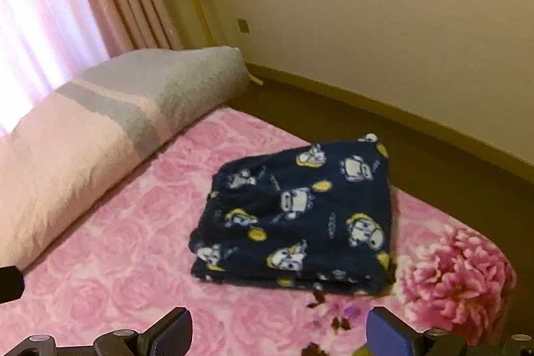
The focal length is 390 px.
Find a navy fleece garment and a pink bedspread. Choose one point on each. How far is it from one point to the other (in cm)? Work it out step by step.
Navy fleece garment: pixel (303, 217), depth ≈ 60.5 cm
Pink bedspread: pixel (269, 354), depth ≈ 51.5 cm
Gap in the image plane ≈ 19.8 cm
Depth gap = 60.5 − 51.5 = 9.0 cm
Straight-line distance = √(gap in the image plane² + depth gap²) = √(19.8² + 9.0²) = 21.7 cm
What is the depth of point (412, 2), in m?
1.151
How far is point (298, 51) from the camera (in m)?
1.746
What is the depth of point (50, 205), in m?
0.722
